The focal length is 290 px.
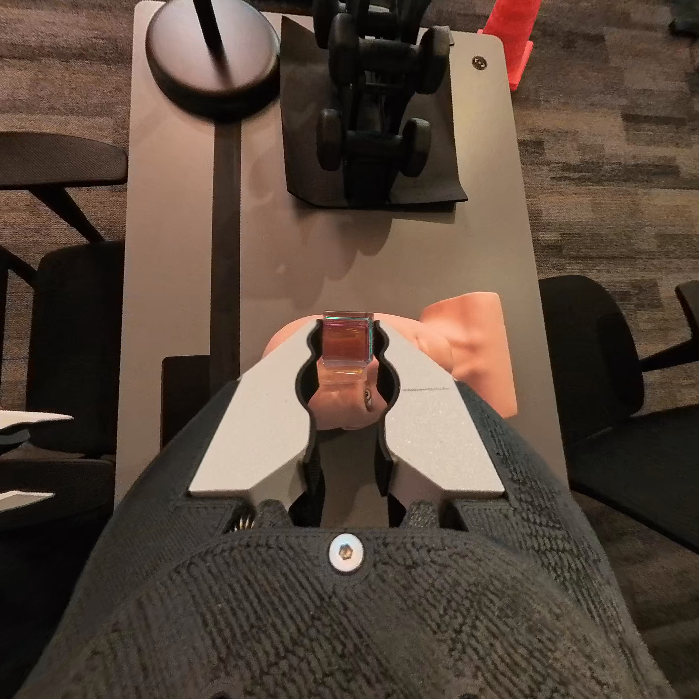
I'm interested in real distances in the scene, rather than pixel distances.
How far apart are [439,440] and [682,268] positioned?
2.233 m

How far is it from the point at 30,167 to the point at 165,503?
721 millimetres

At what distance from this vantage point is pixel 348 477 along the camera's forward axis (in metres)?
0.488

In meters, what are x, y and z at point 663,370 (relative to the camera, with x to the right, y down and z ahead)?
(1.501, 0.102, 1.401)

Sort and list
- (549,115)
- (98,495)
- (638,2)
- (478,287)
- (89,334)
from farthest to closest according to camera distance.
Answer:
1. (638,2)
2. (549,115)
3. (89,334)
4. (478,287)
5. (98,495)

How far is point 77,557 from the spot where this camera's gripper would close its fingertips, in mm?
614

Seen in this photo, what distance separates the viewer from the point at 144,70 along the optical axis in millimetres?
542

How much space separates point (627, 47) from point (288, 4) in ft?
6.166

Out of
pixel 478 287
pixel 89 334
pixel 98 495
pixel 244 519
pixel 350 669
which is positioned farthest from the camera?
pixel 89 334

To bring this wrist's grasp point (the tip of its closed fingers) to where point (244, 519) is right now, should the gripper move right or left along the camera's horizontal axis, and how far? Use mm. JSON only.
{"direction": "left", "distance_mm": 22}

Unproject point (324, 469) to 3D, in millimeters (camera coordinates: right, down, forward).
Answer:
(-41, 198, 486)

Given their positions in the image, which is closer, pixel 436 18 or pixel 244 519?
pixel 244 519

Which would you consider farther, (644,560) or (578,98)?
(578,98)

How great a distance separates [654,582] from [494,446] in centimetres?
196.8

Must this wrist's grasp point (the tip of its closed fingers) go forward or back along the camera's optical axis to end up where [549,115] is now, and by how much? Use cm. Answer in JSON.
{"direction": "forward", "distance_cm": 136.4}

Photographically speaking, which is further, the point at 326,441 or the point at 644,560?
the point at 644,560

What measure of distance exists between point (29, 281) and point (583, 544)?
3.718 ft

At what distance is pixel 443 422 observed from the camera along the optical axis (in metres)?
0.080

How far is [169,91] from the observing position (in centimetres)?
53.0

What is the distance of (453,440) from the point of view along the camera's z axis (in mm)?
75

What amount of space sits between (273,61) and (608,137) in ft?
6.253

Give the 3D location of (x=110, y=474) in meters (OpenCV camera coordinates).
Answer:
(-0.363, 0.190, 0.445)

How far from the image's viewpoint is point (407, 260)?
0.554 metres

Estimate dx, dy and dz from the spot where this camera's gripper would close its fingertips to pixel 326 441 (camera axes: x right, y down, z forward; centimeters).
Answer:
(-3.9, 16.8, 33.9)

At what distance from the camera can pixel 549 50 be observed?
157.7 cm

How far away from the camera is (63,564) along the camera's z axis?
0.436m

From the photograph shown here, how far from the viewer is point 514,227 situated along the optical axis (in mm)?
593
